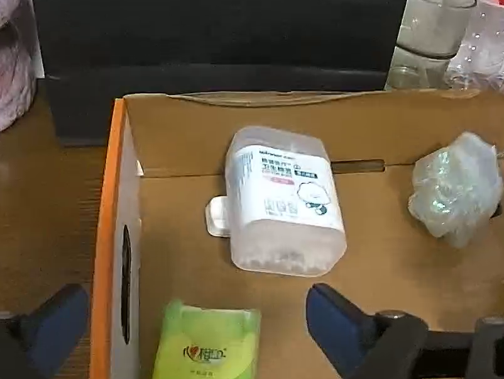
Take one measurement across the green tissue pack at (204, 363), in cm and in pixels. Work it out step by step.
Actual size ≈ 5.0 cm
Edge pixels: (154, 358), (256, 369)
Size in pixels = √((256 - 154)² + (369 - 358)²) = 103 px
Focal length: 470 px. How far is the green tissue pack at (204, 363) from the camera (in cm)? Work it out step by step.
Distance from the camera = focal length × actual size / size in pixels = 470 × 5.0 / 103 = 22.8 cm
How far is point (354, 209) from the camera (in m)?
0.31
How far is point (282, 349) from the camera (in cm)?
24.4
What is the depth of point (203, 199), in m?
0.32
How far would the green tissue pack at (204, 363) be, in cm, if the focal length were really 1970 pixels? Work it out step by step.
Distance from the camera = focal length × actual size / size in pixels = 1970 × 5.0 / 103 = 95.6 cm
